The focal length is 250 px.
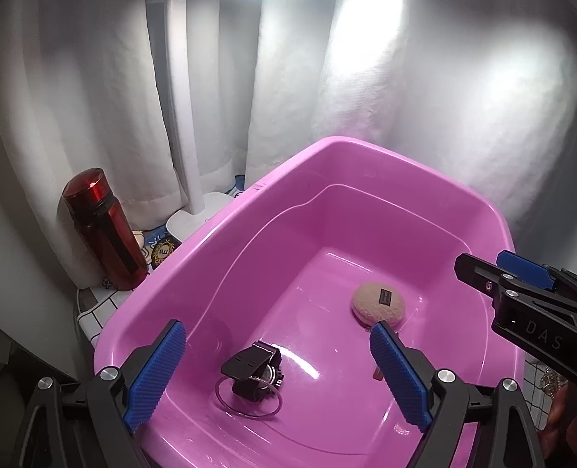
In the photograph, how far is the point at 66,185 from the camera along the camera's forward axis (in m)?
0.221

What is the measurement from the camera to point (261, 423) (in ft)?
0.713

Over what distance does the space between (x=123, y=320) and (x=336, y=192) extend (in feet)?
0.961

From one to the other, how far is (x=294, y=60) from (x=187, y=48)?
16.8 centimetres

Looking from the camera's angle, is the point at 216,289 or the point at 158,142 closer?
the point at 216,289

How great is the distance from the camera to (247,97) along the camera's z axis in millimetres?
434

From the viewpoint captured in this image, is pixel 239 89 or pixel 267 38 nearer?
pixel 267 38

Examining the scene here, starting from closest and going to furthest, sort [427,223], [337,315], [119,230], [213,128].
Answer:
[119,230]
[427,223]
[337,315]
[213,128]

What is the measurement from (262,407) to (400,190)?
309mm

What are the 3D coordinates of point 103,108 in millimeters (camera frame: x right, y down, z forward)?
(-253, -183, 250)

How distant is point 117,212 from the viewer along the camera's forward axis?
26.7 centimetres

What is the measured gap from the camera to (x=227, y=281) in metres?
0.201

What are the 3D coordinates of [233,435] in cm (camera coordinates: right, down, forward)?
(-5.7, 21.5, 20.2)

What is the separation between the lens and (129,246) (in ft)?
0.963

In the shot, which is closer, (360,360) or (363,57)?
(363,57)

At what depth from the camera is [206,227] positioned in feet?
0.559

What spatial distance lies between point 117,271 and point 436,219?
17.23 inches

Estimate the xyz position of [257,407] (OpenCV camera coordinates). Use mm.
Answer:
(-33, 191, 230)

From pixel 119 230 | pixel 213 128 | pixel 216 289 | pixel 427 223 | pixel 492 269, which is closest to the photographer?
pixel 492 269

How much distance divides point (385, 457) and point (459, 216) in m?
0.290

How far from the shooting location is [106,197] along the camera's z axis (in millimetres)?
248

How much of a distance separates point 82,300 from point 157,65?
375 millimetres

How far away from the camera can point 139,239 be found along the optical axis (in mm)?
393
